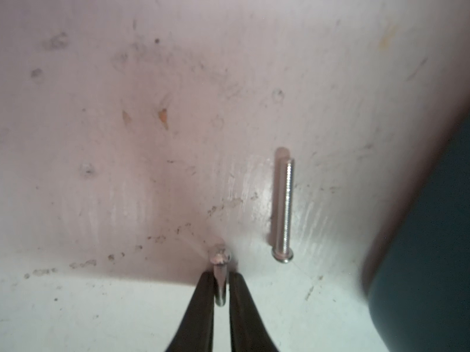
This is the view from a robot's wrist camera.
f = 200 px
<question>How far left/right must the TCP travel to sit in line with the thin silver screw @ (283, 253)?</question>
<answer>right: 29 millimetres</answer>
